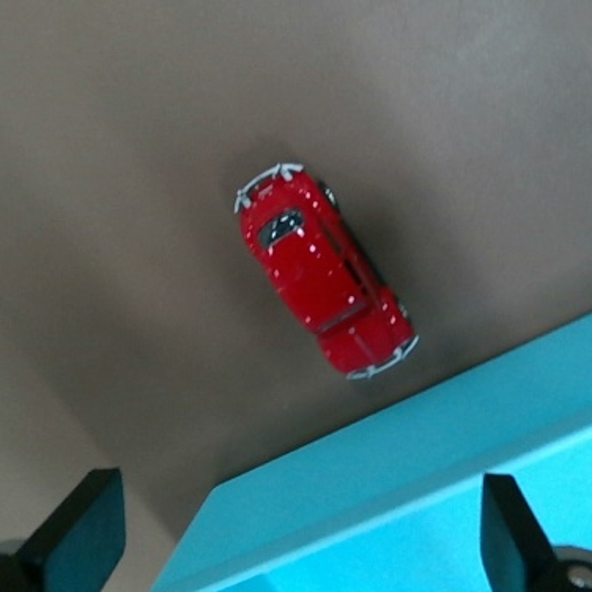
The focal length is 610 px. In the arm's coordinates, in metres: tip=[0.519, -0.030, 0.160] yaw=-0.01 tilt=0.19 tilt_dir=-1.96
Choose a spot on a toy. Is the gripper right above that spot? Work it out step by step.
Toy: at (318, 268)
Where the gripper would land: (341, 316)
Offset right in the picture ≈ -0.009 m
Offset up in the picture ≈ 0.024 m
Picture right, in the arm's axes = (cos(yaw), sin(yaw)) = (cos(-0.01), sin(-0.01)) = (1.000, -0.010)
Picture up, in the arm's axes = (-sin(yaw), cos(yaw)) = (0.010, 1.000)
Move = offset right * picture right + offset up * picture up = -0.009 * (1.000, -0.010) + 0.024 * (0.010, 1.000) = (-0.009, 0.024) m
New position = tip + move = (0.519, -0.030) + (-0.009, 0.024) = (0.510, -0.006) m
Length of the move = sqrt((-0.009)^2 + 0.024^2) = 0.026 m
Lined up (within 0.02 m)? 0.026 >= 0.02, so no
